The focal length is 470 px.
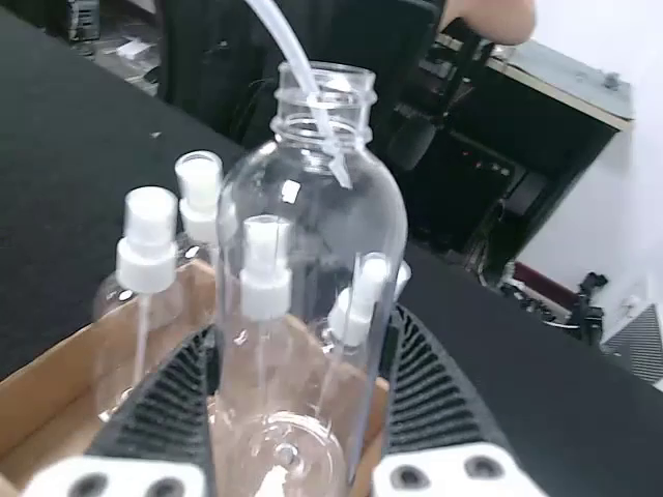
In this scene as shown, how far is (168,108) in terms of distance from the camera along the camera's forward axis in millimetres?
450

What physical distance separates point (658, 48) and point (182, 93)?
1.234 metres

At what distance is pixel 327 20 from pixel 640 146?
1.008m

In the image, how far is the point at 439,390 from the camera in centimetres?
9.6

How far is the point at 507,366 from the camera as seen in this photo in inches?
13.69

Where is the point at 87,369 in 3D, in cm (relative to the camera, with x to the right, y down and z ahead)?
(-11.4, 6.0, 22.7)

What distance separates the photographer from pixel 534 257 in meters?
1.453

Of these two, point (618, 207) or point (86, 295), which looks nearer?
point (86, 295)

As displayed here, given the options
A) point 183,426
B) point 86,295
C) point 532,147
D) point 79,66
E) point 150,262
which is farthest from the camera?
point 532,147

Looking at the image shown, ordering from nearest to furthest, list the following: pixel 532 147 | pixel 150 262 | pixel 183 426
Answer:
1. pixel 183 426
2. pixel 150 262
3. pixel 532 147

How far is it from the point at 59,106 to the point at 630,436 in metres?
0.519

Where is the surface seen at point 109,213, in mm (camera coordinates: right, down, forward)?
(-153, -22, 335)

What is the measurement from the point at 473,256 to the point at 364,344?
1.212 m

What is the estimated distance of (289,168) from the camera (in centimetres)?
10.4

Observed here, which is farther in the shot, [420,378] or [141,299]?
[141,299]

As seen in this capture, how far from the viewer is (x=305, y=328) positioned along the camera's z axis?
0.110 m

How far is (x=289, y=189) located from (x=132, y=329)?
0.415 ft

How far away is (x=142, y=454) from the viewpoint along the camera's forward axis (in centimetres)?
8.0

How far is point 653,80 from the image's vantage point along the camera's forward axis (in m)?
1.211

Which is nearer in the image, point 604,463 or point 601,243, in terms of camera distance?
point 604,463

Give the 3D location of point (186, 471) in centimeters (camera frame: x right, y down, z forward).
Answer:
(-2.2, 3.6, 7.4)

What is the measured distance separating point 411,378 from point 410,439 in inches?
0.66

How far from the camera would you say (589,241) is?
1330mm
